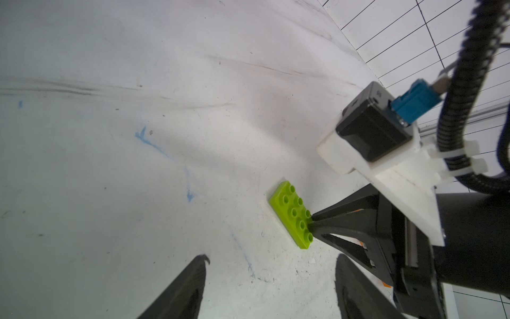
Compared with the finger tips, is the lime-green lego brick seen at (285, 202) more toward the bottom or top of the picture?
top

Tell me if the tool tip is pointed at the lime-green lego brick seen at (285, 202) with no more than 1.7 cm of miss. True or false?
false

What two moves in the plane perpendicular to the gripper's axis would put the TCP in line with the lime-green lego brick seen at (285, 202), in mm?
26 to the right, 33 down

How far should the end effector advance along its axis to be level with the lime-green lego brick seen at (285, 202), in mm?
85

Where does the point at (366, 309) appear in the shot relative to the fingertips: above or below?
below

